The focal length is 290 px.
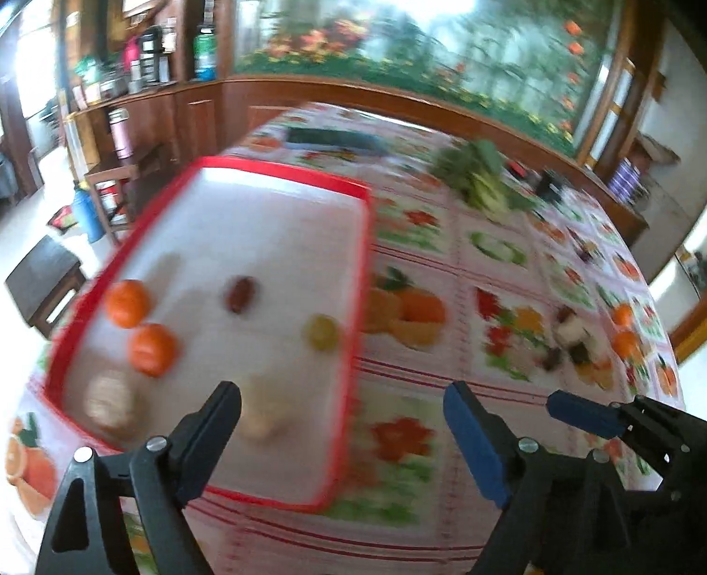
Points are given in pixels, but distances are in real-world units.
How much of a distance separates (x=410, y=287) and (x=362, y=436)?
0.441 feet

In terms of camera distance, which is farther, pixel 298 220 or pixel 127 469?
pixel 298 220

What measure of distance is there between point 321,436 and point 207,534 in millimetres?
96

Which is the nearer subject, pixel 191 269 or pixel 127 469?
pixel 127 469

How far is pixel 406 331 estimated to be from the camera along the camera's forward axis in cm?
21.9

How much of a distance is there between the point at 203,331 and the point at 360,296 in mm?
113

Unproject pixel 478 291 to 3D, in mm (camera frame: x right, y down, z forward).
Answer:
(121, 3, 262)

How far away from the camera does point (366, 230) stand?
25.1 cm

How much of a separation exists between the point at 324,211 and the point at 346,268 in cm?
8.4

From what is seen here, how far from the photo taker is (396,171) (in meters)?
0.397

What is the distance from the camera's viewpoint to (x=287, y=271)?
9.08 inches

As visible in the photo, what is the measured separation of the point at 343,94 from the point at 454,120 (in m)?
0.482

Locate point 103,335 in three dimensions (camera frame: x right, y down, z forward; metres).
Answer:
(-0.189, 0.033, 0.155)

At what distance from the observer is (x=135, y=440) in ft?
0.394

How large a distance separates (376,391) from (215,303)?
13.2 centimetres

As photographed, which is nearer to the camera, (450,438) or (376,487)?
(376,487)

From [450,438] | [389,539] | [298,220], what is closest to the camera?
[389,539]

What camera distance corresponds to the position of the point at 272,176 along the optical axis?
0.295 meters

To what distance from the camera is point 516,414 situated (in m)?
0.183

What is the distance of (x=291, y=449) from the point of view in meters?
0.145

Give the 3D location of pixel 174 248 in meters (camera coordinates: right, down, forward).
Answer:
(-0.161, -0.038, 0.223)

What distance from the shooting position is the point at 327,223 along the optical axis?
281 millimetres

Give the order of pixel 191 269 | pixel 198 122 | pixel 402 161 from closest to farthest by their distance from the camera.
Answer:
pixel 191 269, pixel 402 161, pixel 198 122
